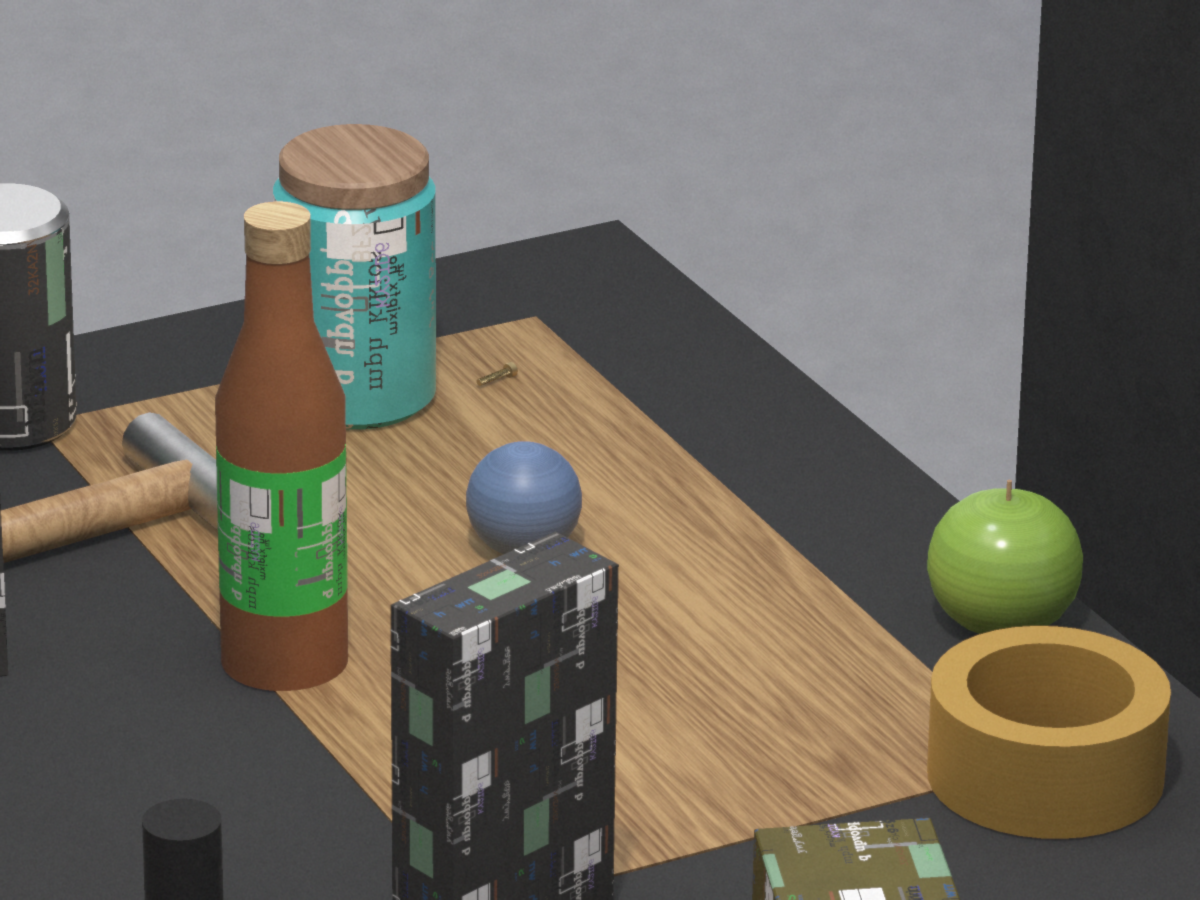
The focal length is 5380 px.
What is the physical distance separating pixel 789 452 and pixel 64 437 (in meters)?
0.37

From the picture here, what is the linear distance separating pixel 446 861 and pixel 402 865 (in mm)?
32

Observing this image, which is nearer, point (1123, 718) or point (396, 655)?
point (396, 655)

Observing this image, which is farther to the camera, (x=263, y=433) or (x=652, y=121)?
(x=652, y=121)

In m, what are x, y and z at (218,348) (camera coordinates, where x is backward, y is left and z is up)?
(-2.828, 0.201, 0.053)

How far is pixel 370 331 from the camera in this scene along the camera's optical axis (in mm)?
2714

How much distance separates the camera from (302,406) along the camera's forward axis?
2448 millimetres

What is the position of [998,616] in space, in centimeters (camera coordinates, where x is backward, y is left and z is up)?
(-253.5, -18.8, -7.8)

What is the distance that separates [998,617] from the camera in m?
2.54

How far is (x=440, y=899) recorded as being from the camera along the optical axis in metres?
2.27

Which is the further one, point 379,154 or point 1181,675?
point 1181,675

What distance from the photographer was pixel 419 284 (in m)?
2.72

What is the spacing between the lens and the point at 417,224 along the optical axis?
8.867 feet

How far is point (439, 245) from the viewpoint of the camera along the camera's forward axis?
4992 mm

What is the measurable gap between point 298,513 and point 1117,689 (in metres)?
0.38

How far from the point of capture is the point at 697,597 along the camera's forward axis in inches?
102.16

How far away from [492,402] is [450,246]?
2.22 m
